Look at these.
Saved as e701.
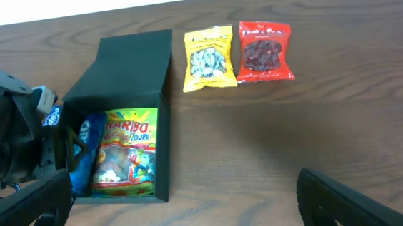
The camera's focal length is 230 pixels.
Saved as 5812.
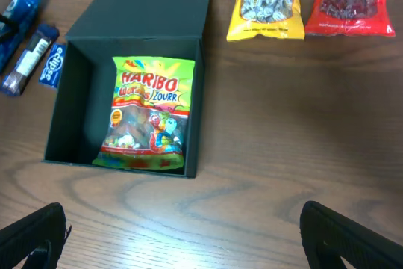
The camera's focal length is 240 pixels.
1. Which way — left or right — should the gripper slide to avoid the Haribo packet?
Left
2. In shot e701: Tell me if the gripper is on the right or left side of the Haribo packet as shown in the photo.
Right
